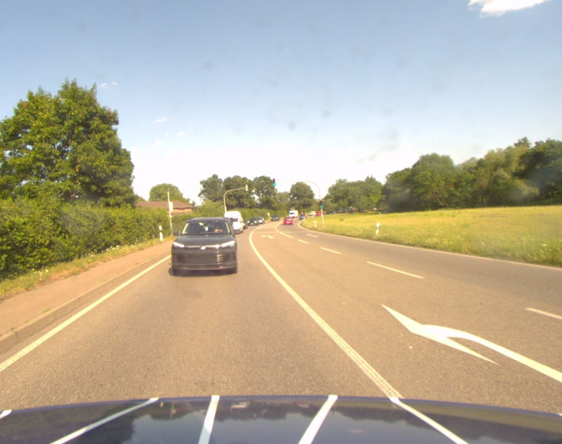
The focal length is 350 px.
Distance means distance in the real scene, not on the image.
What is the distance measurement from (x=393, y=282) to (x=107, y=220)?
40.1 feet

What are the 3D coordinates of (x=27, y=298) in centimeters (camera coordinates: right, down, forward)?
(-539, 163, 648)

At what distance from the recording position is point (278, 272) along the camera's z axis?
10875 mm

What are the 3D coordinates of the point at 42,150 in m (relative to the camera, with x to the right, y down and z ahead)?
(-13.29, -4.00, 17.11)

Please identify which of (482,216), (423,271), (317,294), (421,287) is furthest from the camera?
(482,216)

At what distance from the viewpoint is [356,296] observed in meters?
7.53

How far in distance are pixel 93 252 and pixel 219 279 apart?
23.2ft

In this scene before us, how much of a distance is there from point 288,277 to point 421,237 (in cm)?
1281

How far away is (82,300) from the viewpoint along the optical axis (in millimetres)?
6314

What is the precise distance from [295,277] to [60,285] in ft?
20.2

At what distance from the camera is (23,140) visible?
56.3ft

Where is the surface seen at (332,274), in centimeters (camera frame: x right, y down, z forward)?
(133, 150, 1041)

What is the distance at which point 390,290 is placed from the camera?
8204 millimetres

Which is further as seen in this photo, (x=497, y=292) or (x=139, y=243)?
(x=139, y=243)

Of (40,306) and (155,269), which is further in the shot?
(155,269)

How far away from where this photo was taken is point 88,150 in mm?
18085

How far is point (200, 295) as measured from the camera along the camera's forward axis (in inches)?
293

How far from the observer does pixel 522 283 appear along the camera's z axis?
8.85 m

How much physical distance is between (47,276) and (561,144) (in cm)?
8646

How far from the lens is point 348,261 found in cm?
1316

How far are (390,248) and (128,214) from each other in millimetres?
14099

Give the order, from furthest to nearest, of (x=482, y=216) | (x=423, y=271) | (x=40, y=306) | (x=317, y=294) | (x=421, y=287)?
(x=482, y=216) → (x=423, y=271) → (x=421, y=287) → (x=317, y=294) → (x=40, y=306)

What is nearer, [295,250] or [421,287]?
[421,287]
